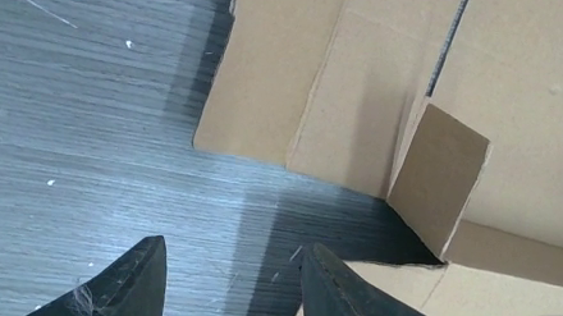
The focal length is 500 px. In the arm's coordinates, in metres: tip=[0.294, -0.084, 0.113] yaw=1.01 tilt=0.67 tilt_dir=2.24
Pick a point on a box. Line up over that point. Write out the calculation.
Box: pixel (435, 56)
Where the gripper would land: (176, 170)
Error right in the image ≈ 0.137 m
Error up in the image ≈ 0.056 m
Image right, in the arm's axes = (cos(yaw), sin(yaw)) = (cos(1.01), sin(1.01)) = (0.532, 0.847)
Image up, in the arm's axes = (-sin(yaw), cos(yaw)) = (-0.847, 0.532)
Move = error right × image right + error up × image up = 0.137 × (0.532, 0.847) + 0.056 × (-0.847, 0.532) = (0.025, 0.146) m
Goal = tip + move = (0.294, -0.084) + (0.025, 0.146) = (0.319, 0.062) m
Distance to move = √(0.025² + 0.146²) = 0.148 m
Lined up before the move (within 0.02 m)? 0.148 ≥ 0.02, so no
